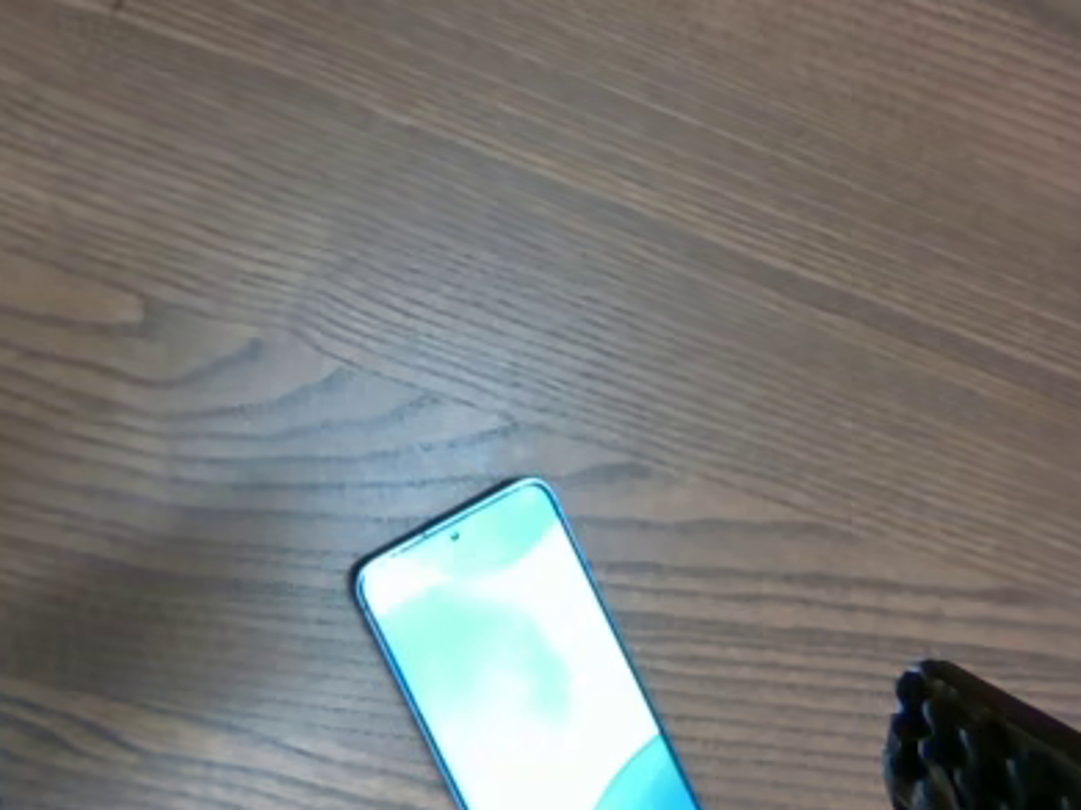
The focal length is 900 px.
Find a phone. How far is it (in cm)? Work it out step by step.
Location: (474, 595)
Opposite edges: (441, 764), (633, 674)
Size in the image = sqrt((633 - 441)^2 + (764 - 674)^2) = 212 px
Actual size ≈ 7.2 cm
Distance = focal length * actual size / size in the image = 900 * 7.2 / 212 = 30.6 cm
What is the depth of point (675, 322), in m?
0.336
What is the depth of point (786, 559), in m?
0.338
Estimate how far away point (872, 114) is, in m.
0.368
